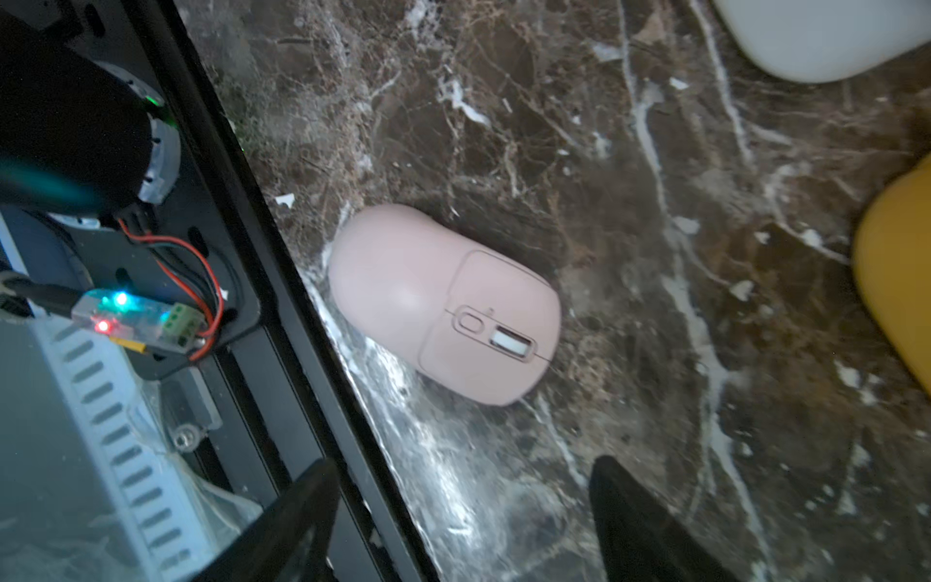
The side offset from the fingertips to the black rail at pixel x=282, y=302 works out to 91 mm to the left.
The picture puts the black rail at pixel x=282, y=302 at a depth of 162 mm.
